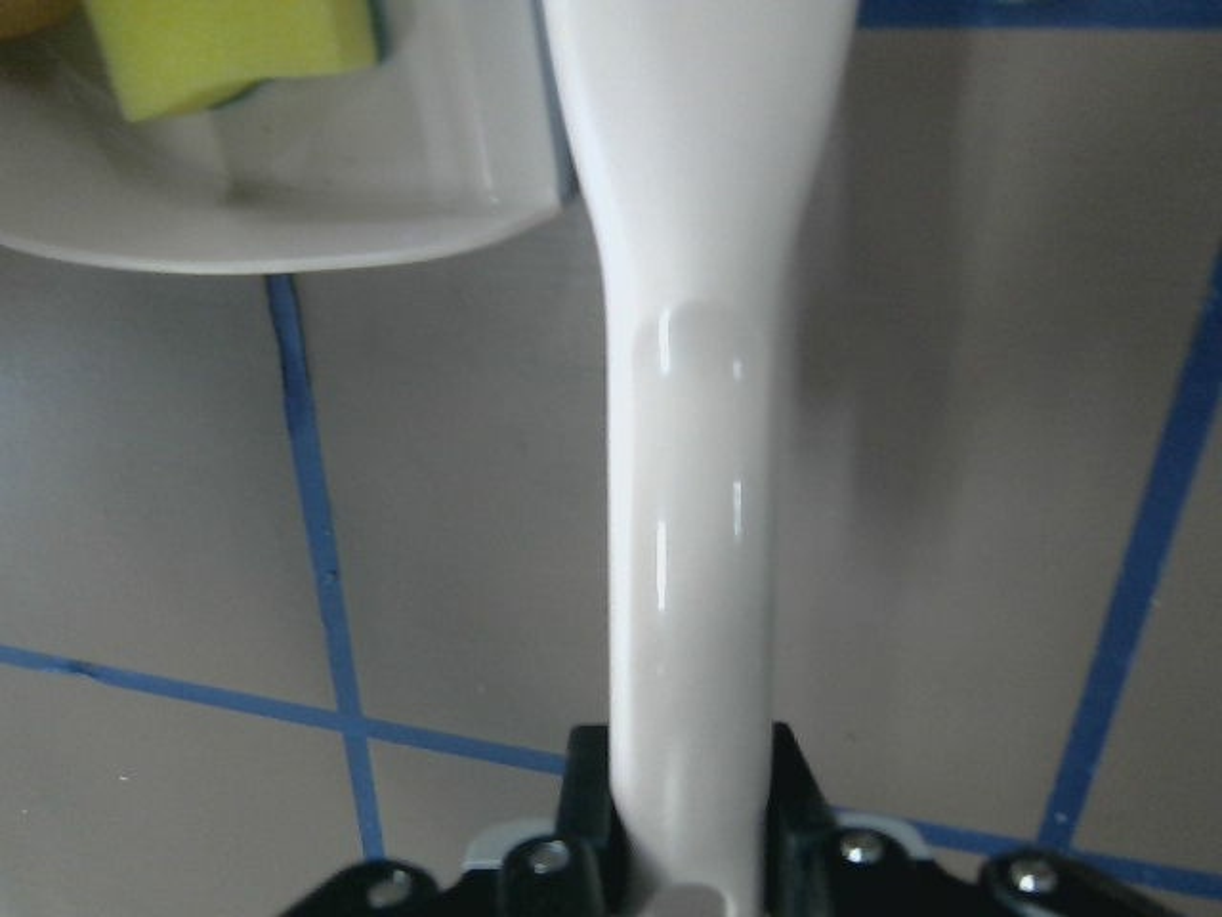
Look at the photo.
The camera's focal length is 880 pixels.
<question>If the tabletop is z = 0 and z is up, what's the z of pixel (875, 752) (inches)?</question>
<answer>Pixel (875, 752) is 0 inches above the tabletop.</answer>
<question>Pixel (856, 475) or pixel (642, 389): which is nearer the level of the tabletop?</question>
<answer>Of pixel (856, 475) and pixel (642, 389), pixel (856, 475) is lower.</answer>
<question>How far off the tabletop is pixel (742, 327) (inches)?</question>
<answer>Pixel (742, 327) is 4 inches above the tabletop.</answer>
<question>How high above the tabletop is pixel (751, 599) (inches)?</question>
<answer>Pixel (751, 599) is 4 inches above the tabletop.</answer>
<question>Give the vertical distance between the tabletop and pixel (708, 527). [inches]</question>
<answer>Measured up from the tabletop, pixel (708, 527) is at 4 inches.</answer>
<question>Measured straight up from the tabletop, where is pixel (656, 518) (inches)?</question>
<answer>Pixel (656, 518) is 4 inches above the tabletop.</answer>
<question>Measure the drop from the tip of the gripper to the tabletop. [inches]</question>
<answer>The fingertips are 4 inches off the tabletop.</answer>
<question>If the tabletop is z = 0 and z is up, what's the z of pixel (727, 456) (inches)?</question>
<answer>Relative to the tabletop, the height of pixel (727, 456) is 4 inches.</answer>
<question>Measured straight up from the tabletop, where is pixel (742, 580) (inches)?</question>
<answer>Measured up from the tabletop, pixel (742, 580) is at 4 inches.</answer>
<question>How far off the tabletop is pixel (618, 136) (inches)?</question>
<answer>Relative to the tabletop, the height of pixel (618, 136) is 4 inches.</answer>
